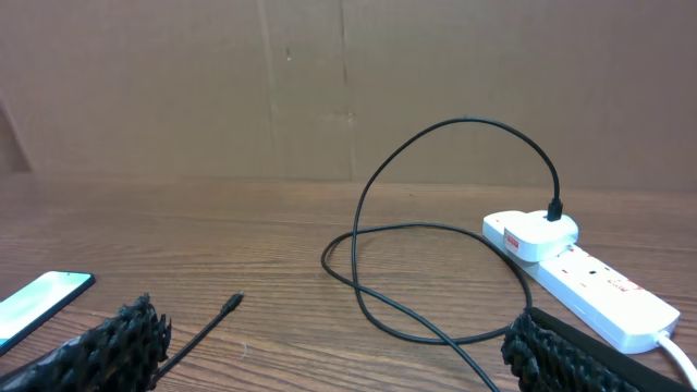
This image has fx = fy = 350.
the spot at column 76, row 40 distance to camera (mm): 690
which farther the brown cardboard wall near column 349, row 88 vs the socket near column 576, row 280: brown cardboard wall
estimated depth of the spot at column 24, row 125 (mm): 816
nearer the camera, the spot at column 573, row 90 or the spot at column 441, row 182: spot at column 573, row 90
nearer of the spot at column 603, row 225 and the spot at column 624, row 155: spot at column 603, row 225
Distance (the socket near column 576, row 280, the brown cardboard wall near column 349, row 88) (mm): 427
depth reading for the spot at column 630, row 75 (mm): 491
